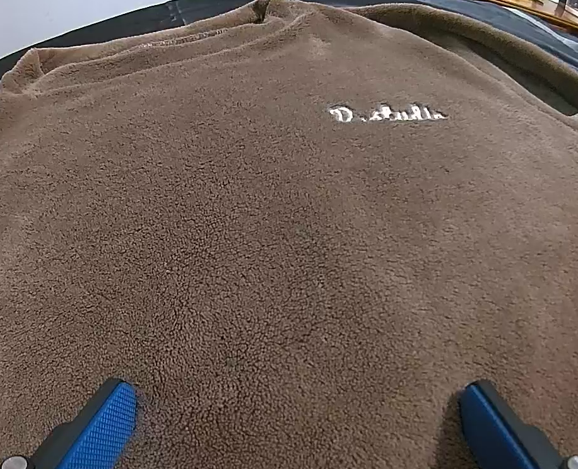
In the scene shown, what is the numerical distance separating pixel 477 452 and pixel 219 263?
0.103 m

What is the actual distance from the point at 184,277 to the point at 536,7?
5.746 feet

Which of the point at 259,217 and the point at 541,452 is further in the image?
the point at 259,217

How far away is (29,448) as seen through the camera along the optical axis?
0.283 ft

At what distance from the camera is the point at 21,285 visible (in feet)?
0.412

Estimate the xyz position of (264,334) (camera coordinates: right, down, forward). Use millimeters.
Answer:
(-8, 31, 117)

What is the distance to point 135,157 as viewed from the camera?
0.566ft

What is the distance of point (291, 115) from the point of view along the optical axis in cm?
19.6

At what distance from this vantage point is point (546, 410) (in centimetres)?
9.5

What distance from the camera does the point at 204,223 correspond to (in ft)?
0.480

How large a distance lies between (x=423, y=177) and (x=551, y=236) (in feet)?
0.215

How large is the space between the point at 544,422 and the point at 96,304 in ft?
0.511

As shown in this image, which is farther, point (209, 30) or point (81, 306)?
point (209, 30)

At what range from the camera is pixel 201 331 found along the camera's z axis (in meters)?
0.117

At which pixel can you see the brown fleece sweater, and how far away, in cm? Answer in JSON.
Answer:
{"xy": [281, 232], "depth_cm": 14.4}

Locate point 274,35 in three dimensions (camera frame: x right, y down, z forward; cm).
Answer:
(-1.2, -15.2, 26.8)

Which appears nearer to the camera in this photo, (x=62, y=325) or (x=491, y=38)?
(x=62, y=325)

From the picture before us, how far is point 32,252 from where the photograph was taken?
136 millimetres
